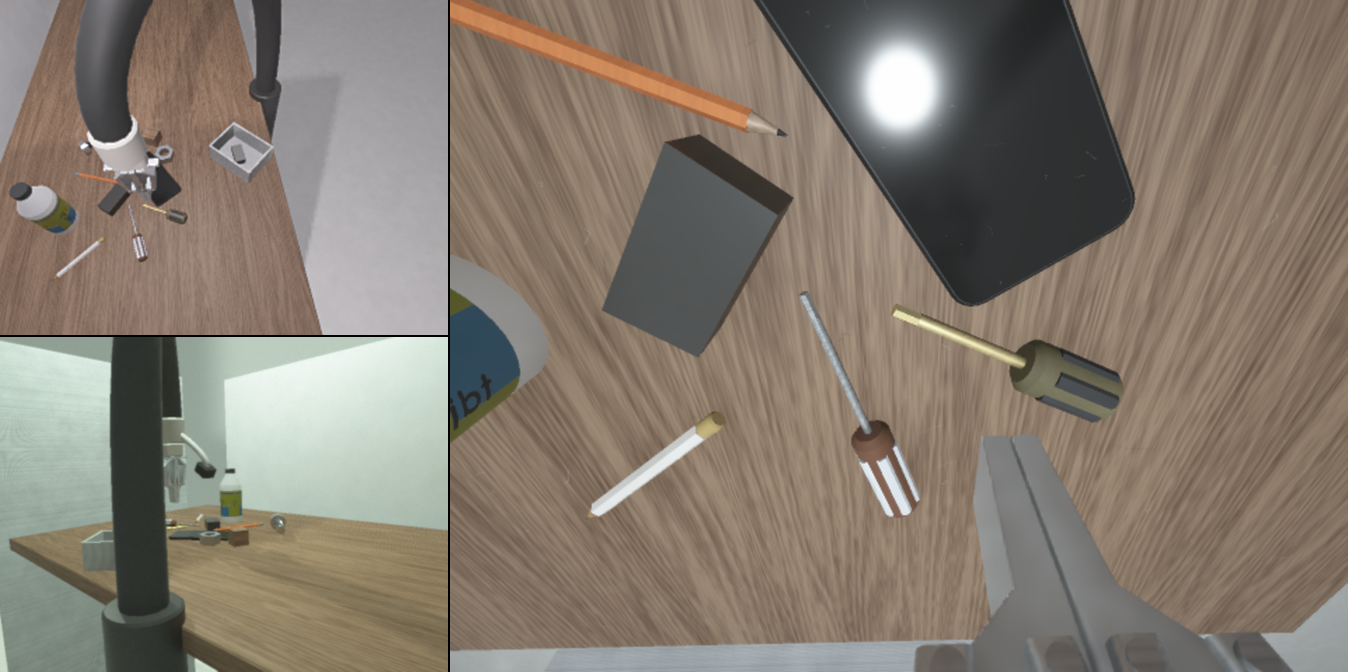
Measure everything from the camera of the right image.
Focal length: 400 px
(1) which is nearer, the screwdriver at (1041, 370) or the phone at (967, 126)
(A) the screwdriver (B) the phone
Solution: B
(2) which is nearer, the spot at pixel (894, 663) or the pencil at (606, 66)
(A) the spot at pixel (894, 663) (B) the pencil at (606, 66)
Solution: B
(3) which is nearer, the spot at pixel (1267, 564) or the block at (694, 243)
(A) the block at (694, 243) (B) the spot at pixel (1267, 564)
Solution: A
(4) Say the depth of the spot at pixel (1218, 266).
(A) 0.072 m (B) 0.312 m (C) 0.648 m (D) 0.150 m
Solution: D
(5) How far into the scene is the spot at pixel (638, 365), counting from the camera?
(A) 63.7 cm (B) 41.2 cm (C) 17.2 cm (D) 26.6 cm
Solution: C
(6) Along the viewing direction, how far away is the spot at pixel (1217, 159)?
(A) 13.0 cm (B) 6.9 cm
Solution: A
